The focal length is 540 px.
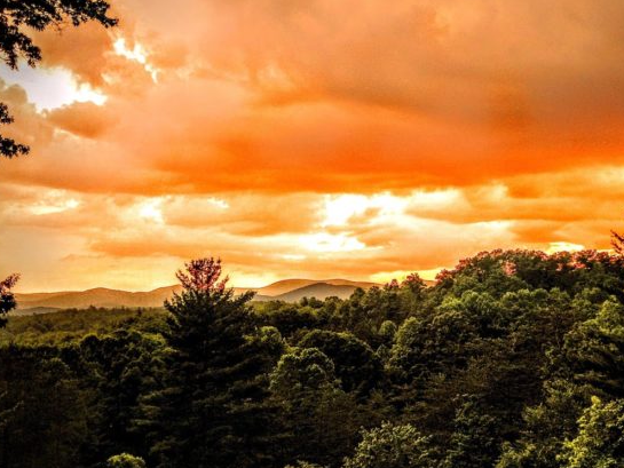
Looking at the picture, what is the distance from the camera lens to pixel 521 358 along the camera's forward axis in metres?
32.4

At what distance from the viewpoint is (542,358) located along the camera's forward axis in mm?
31751

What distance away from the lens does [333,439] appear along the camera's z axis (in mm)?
35597

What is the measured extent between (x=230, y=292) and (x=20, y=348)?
29375 mm

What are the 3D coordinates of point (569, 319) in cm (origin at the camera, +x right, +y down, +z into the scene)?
(1964, 659, 3818)

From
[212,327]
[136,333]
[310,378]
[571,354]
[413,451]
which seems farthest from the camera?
[136,333]

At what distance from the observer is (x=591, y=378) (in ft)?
71.2

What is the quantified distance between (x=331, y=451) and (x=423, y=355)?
25.2m

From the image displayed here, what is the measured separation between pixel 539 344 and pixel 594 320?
13.4ft

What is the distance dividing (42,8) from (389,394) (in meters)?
47.8

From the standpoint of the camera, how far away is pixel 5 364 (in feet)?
138

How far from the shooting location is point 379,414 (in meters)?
40.0

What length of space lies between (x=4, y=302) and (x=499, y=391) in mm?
24324

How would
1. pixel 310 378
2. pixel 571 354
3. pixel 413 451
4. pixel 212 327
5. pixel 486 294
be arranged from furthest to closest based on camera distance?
1. pixel 486 294
2. pixel 310 378
3. pixel 212 327
4. pixel 571 354
5. pixel 413 451

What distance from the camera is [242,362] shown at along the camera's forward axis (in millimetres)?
33910

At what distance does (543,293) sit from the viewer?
72.0 metres

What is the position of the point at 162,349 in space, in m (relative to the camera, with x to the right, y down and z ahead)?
(-11.69, 9.33, 46.32)

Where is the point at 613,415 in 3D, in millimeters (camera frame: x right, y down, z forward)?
(10906, 6645, 17904)

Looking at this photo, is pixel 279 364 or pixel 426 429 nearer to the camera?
pixel 426 429

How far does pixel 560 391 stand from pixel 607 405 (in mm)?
5964

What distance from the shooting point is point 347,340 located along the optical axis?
59.4 metres

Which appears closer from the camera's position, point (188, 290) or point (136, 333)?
point (188, 290)

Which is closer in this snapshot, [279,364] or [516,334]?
[516,334]
